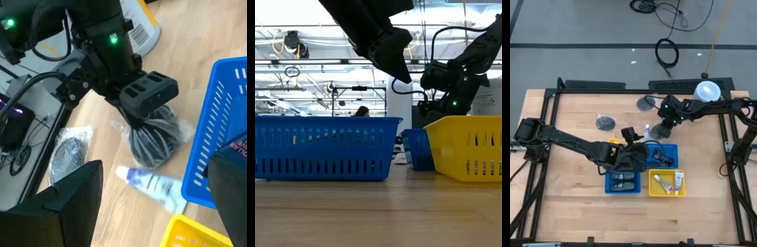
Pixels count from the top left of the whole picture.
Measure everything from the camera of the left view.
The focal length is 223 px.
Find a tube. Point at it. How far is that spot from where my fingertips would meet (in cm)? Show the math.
Where the fingertips would meet: pixel (154, 164), depth ≈ 11.0 cm
Tube: pixel (151, 185), depth ≈ 26.5 cm
Forward = object depth - fingertip depth = 26.5 - 11.0 = 15.5 cm
Right of the fingertips ≈ 1.2 cm
Down from the fingertips ≈ 5.3 cm
Distance = √(forward² + right² + down²) = √(15.5² + 1.2² + 5.3²) = 16.4 cm
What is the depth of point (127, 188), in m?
0.30
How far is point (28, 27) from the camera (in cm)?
18.8
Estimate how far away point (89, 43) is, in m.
0.22
